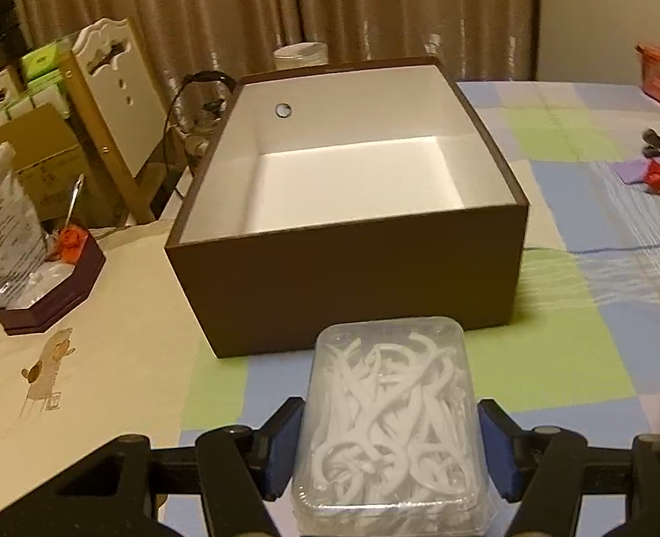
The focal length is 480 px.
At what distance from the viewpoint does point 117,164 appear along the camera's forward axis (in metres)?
1.05

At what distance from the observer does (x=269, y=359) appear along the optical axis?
37.4 cm

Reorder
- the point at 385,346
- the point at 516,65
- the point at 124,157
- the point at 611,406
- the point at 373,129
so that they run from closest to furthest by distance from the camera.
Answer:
1. the point at 385,346
2. the point at 611,406
3. the point at 373,129
4. the point at 124,157
5. the point at 516,65

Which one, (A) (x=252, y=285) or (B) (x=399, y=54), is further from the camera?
(B) (x=399, y=54)

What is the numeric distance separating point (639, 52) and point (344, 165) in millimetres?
576

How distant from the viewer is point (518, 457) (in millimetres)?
93

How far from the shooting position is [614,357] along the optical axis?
317 mm

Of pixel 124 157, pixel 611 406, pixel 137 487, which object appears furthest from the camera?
pixel 124 157

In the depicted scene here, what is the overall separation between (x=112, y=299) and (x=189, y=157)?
1.450 ft

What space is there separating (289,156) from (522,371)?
0.42m

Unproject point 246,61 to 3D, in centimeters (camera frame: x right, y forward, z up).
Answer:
(-31.5, 158.9, 73.9)

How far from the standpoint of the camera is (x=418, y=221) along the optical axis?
0.973 ft

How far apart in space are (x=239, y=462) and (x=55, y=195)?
120.4cm

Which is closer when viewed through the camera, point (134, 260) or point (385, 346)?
point (385, 346)

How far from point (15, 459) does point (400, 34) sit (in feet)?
5.42

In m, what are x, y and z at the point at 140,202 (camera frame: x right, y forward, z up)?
(-0.483, 1.138, 0.169)

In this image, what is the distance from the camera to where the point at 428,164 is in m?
0.56

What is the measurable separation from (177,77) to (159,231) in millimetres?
866

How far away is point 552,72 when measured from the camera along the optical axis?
1.37 metres

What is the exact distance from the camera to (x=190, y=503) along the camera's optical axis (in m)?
0.29

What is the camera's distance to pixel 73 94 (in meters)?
0.93

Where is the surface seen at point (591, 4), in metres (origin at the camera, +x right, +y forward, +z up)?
(0.662, 0.981, 0.717)

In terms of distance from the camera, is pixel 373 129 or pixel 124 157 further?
pixel 124 157
